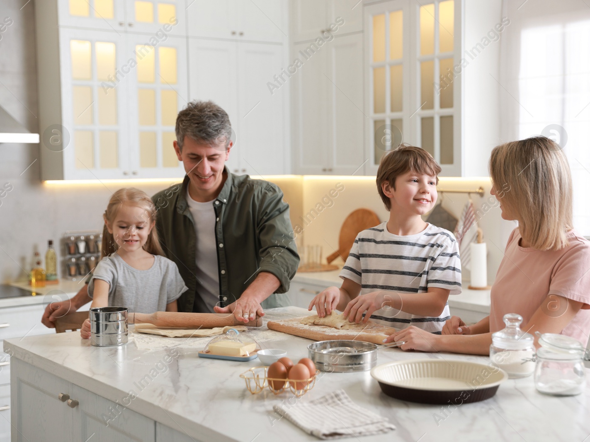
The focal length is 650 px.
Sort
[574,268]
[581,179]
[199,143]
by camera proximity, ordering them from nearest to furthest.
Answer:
1. [574,268]
2. [199,143]
3. [581,179]

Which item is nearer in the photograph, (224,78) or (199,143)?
(199,143)

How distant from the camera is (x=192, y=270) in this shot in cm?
225

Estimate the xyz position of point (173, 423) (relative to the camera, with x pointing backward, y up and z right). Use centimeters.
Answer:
(-119, -37, -22)

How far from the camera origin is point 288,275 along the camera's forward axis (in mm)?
2100

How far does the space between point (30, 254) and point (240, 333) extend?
2335 mm

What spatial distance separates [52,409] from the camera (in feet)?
5.36

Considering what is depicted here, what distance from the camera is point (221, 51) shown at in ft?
12.8

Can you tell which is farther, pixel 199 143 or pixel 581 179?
pixel 581 179

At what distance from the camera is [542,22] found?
311cm

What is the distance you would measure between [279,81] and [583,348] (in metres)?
3.19

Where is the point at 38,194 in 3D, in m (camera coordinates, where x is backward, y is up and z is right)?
(-3.71, 0.15, -1.46)

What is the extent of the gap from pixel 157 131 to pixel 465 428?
2.99 meters

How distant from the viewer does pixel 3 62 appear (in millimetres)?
3605

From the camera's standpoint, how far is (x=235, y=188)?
2.30 m

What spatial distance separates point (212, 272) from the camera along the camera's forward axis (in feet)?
7.44

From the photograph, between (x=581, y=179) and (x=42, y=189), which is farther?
(x=42, y=189)

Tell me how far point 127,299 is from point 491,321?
109 cm

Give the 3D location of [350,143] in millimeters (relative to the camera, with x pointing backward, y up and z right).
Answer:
(-3812, 457, 325)

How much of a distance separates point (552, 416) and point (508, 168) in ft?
2.05

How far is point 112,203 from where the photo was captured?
6.64 ft

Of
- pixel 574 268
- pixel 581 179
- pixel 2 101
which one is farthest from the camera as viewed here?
pixel 2 101

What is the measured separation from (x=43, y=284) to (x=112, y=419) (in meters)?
2.37
